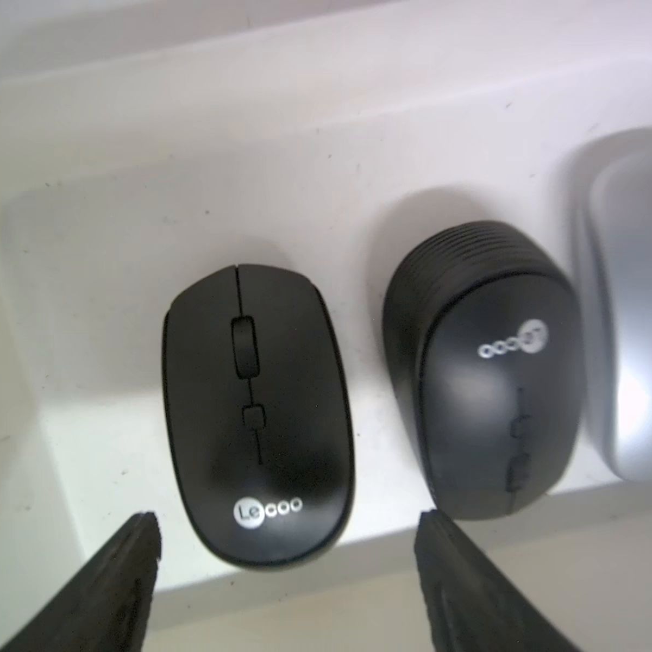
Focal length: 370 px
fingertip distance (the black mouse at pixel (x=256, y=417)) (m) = 0.031
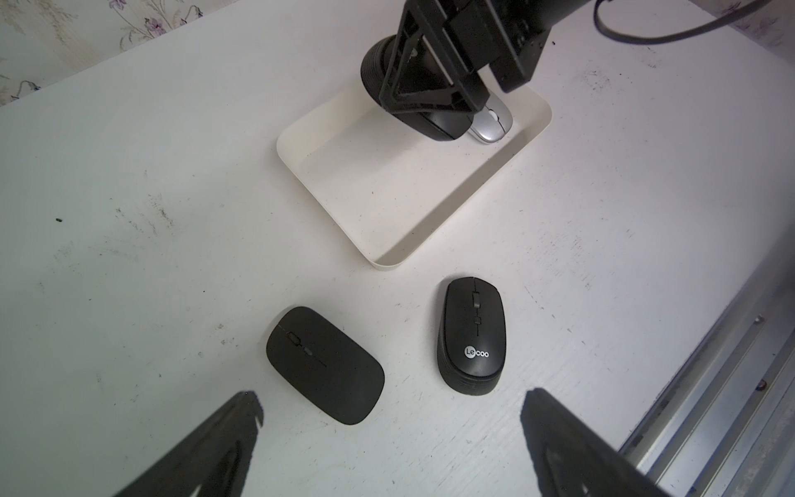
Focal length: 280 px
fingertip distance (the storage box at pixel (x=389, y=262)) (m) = 0.201
